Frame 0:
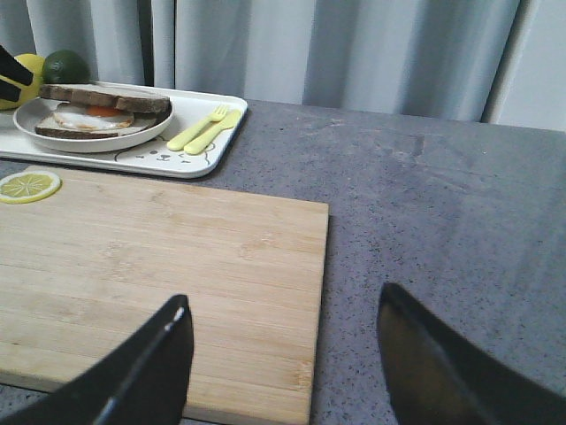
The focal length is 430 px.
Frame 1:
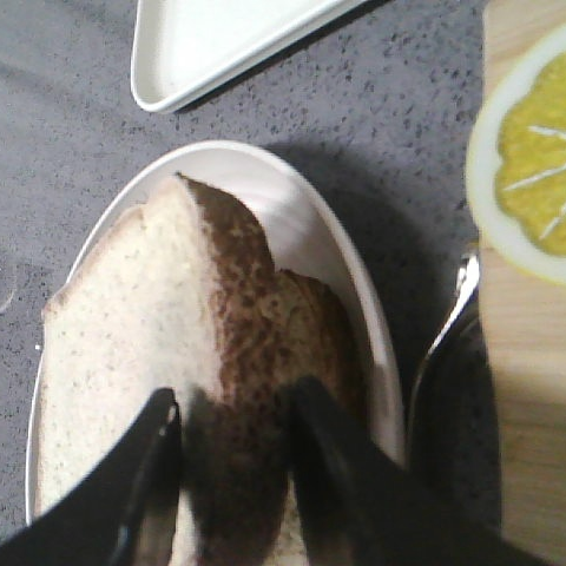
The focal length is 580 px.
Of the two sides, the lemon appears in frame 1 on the right.
